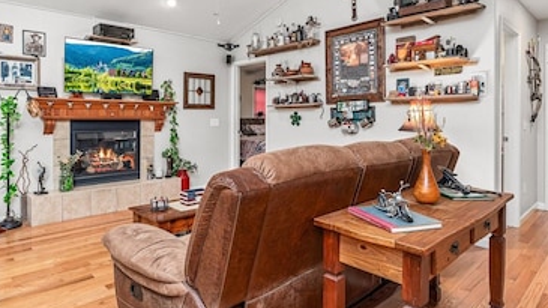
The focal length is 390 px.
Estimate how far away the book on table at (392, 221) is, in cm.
157.8
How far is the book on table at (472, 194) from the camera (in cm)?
209.2
